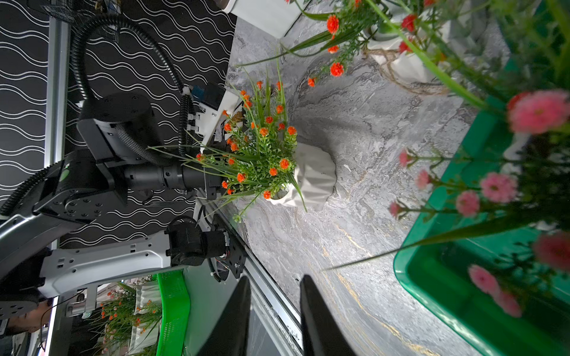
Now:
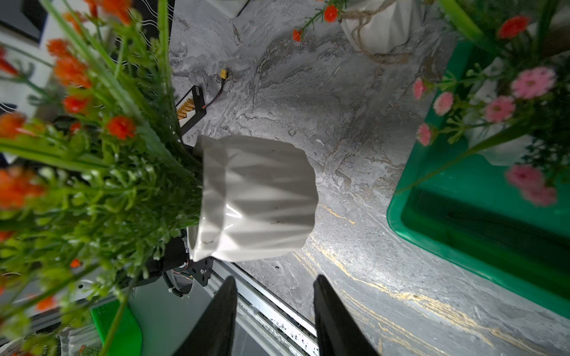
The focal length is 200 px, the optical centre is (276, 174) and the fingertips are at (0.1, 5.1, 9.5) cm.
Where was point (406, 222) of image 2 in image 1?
[412, 275]
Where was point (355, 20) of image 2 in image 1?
[382, 57]
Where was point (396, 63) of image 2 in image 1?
[436, 94]
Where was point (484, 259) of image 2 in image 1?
[495, 341]
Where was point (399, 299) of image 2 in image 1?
[411, 349]
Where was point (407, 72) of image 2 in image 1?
[447, 105]
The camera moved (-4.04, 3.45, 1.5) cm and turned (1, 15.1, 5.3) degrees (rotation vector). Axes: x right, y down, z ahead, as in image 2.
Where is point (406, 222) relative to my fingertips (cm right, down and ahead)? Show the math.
In image 1: (412, 275)
Lens distortion: small
Without the rotation = (412, 275) rotated by (-1, -15.1, -5.3) degrees = (353, 257)
Parallax in x = 353 - 406 = -53 px
Pixels from centre = 353 - 276 = 77 px
Depth = (focal length · move right - pixels from centre · move ahead) / parallax = (200 · (-4.04) - 77 · 1.5) / (-53) = (-808 - 115.5) / (-53) = -923.5 / (-53) = 17.4 cm
Right of the camera ≈ 11.3 cm
Down from the camera ≈ 3.9 cm
From the fingertips = (right, down, depth) - fingertips = (11.3, 3.9, 17.4) - (0.1, 5.1, 9.5) = (11.2, -1.2, 7.9) cm
Is that point where the fingertips would close? no
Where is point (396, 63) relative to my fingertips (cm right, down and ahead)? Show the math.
In image 1: (436, 94)
Lens distortion: small
Without the rotation = (436, 94) rotated by (-1, -15.1, -5.3) degrees = (356, 99)
Parallax in x = 356 - 396 = -40 px
Pixels from centre = 356 - 276 = 80 px
Depth = (focal length · move right - pixels from centre · move ahead) / parallax = (200 · (-4.04) - 80 · 1.5) / (-40) = (-808 - 120) / (-40) = -928 / (-40) = 23.2 cm
Right of the camera ≈ 14.0 cm
Down from the camera ≈ -12.1 cm
From the fingertips = (right, down, depth) - fingertips = (14.0, -12.1, 23.2) - (0.1, 5.1, 9.5) = (13.9, -17.2, 13.7) cm
Is that point where the fingertips would close? no
